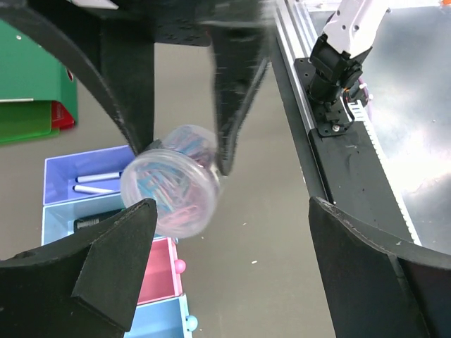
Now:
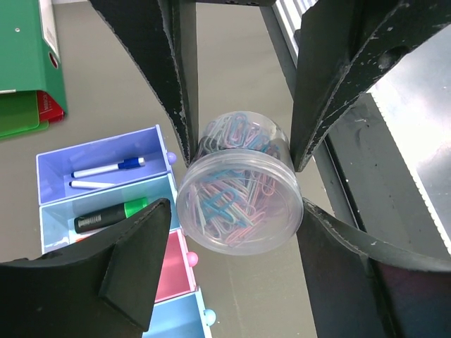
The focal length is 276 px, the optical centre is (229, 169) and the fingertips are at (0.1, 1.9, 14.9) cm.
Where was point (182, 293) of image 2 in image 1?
[166, 298]
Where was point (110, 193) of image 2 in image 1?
[109, 198]
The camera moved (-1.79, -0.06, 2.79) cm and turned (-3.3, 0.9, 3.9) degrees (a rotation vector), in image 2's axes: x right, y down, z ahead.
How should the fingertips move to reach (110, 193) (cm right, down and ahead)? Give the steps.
Match in image 1: (109, 198)
Lens distortion: small
Corrected for the turn = (109, 198) rotated by (3.3, -0.9, -3.9) degrees = (106, 190)
Parallax in x = 106 - 110 = -4 px, too small to triangulate
Estimated depth ~ 35.9 cm
Right of the camera = (x - centre x) * depth / focal length = (110 - 229) * 35.9 / 276 = -15.5 cm
Down from the camera = (y - centre y) * depth / focal length = (193 - 169) * 35.9 / 276 = 3.1 cm
From the fingertips = (right, down, depth) - fingertips = (-15.5, 3.1, 35.9) - (0.1, 1.9, 14.9) = (-15.6, 1.2, 21.0) cm
Would closing now pinch that exact spot? no
